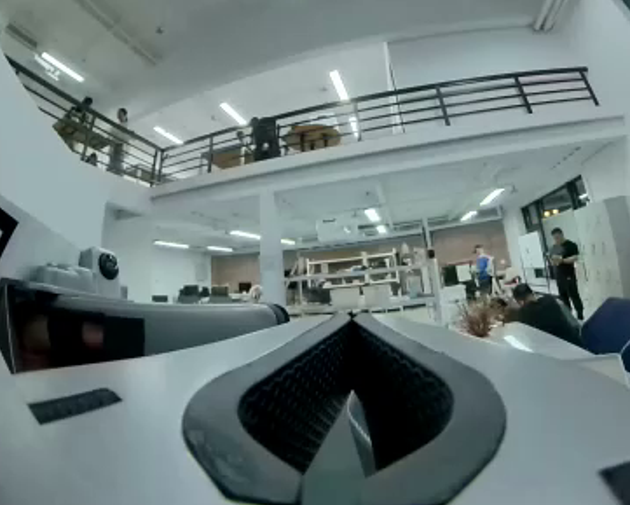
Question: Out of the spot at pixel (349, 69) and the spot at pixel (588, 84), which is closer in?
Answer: The spot at pixel (588, 84)

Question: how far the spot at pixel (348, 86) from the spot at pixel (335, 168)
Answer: About 343 centimetres

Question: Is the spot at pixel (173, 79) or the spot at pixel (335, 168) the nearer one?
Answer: The spot at pixel (335, 168)

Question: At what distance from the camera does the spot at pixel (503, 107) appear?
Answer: About 272 centimetres

